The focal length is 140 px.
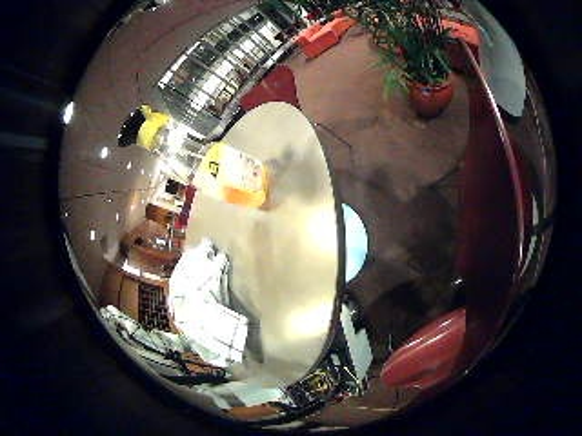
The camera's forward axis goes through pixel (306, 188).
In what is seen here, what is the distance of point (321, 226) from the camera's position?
4.96 inches

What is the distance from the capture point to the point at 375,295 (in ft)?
1.957

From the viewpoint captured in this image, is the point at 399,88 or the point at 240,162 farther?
the point at 399,88

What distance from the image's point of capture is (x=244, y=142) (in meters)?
0.356

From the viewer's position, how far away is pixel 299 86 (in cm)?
218.2

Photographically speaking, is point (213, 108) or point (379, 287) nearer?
point (379, 287)

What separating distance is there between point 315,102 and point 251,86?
3.468 m

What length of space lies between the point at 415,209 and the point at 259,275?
0.838 meters

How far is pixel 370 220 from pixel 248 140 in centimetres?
78.8

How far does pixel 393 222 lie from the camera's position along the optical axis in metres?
0.702

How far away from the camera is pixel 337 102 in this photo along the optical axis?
1379mm

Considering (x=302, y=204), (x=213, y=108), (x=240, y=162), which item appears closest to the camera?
(x=302, y=204)

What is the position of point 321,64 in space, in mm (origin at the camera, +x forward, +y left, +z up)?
(2101, -226, 2362)

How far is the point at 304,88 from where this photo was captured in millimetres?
2022

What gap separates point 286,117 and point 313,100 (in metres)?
1.760

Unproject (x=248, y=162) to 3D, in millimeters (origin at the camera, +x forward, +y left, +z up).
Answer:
(199, 95, 34)

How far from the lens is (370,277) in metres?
0.662

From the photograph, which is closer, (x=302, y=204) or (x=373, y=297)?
(x=302, y=204)

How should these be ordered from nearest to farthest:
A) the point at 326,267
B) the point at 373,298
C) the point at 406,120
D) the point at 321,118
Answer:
the point at 326,267, the point at 373,298, the point at 406,120, the point at 321,118

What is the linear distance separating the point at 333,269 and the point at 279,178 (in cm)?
13.7

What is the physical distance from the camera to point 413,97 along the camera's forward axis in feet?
2.123

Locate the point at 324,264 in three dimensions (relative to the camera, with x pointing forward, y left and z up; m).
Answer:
(0.110, -0.014, -0.071)

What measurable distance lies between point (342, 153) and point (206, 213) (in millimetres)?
1012
